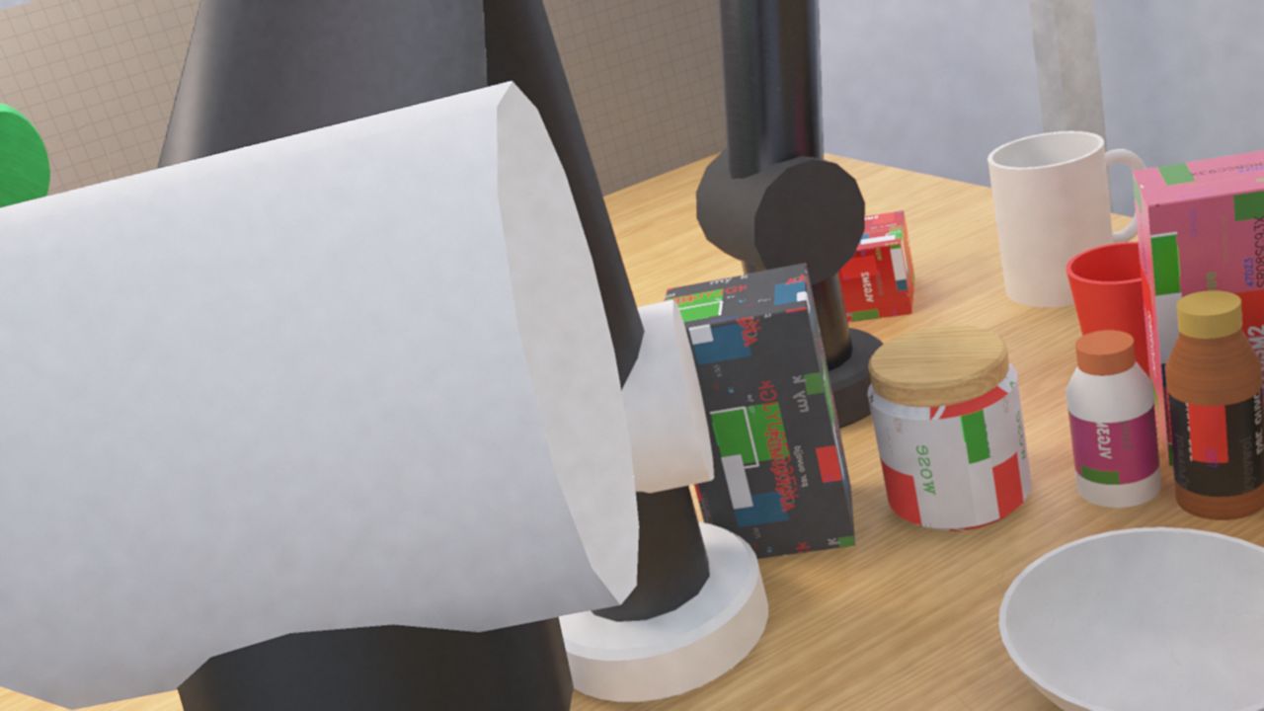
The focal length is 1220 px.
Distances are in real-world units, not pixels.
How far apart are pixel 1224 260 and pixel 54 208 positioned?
0.608 m

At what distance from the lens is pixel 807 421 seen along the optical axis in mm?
686

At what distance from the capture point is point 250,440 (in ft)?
0.596

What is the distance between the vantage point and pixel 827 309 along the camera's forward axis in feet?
2.753

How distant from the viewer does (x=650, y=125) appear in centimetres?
153.7

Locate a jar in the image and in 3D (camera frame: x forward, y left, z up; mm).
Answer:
(949,428), at (672, -175, -40)

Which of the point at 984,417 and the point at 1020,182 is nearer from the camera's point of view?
the point at 984,417

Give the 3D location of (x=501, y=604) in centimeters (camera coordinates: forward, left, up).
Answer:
(20.1, 2.2, -4.1)

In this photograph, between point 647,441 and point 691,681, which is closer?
point 647,441

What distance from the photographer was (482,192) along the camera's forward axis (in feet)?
0.598

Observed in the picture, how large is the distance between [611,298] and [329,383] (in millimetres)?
384

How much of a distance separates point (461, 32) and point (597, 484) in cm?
12.7

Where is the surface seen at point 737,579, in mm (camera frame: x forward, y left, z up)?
(656, -56, -120)

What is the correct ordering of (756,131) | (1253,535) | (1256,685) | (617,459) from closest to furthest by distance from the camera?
(617,459), (1256,685), (1253,535), (756,131)

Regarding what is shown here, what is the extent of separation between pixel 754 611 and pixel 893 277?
0.411 m

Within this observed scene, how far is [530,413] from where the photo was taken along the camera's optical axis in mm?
178

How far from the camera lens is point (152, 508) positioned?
185 mm

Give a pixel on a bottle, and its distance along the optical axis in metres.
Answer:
(1112,423), 0.667 metres

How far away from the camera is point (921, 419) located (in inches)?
26.57
